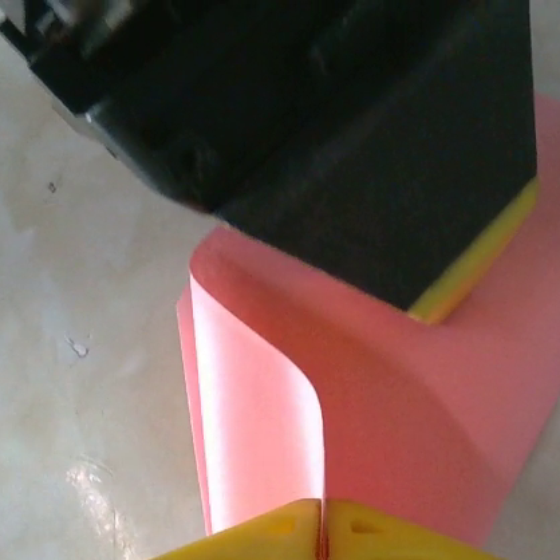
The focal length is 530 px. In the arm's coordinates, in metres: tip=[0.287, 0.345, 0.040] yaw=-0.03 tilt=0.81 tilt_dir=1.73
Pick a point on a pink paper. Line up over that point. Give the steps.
Pink paper: at (323, 394)
Where the gripper would land: (349, 524)
Gap right in the picture ≈ -0.006 m
Gap up in the picture ≈ 0.029 m
Picture right, in the arm's axes = (cos(yaw), sin(yaw)) = (cos(-0.03), sin(-0.03)) = (1.000, -0.030)
Picture up, in the arm's axes = (-sin(yaw), cos(yaw)) = (0.030, 1.000)
Move = gap right × picture right + gap up × picture up = -0.006 × (1.000, -0.030) + 0.029 × (0.030, 1.000) = (-0.005, 0.029) m
Goal = tip + move = (0.287, 0.345) + (-0.005, 0.029) = (0.282, 0.374) m
Length of the move = √((-0.005)² + 0.029²) = 0.029 m
Lined up before the move (within 0.02 m)? 0.029 ≥ 0.02, so no
